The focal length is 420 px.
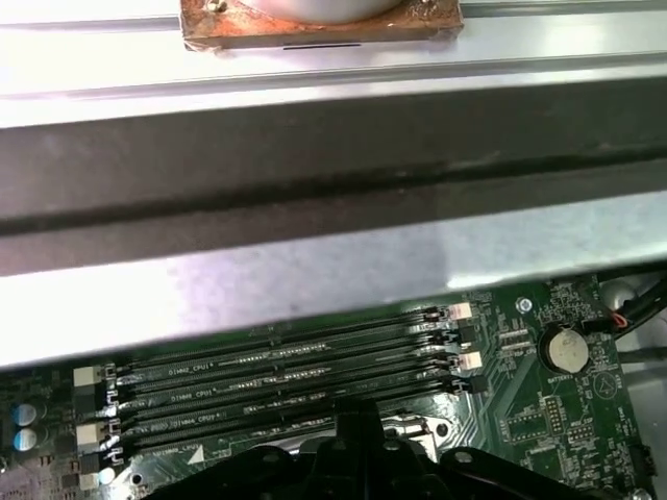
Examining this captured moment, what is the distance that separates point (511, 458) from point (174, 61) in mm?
255

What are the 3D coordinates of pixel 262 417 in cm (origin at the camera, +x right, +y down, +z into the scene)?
(-2.9, 6.7, 17.0)

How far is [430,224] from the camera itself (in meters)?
0.036

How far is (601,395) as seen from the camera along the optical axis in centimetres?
19.4

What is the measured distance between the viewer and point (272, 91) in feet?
0.732

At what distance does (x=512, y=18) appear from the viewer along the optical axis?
25.3cm

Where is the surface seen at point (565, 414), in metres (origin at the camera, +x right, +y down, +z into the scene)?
(0.108, 0.074, 0.189)

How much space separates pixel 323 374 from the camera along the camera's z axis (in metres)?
0.176

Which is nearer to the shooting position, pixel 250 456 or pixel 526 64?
pixel 250 456

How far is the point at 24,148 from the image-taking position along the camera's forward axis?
31 mm

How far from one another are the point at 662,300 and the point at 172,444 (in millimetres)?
247

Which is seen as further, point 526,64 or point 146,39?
point 526,64

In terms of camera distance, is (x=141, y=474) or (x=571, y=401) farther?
(x=571, y=401)

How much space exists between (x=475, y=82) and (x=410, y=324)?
0.153 metres

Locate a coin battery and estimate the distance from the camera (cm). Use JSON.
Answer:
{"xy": [568, 349], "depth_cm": 18.9}

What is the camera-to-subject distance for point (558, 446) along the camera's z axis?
0.186 metres

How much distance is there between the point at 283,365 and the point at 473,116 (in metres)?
0.153

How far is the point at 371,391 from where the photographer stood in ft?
0.583
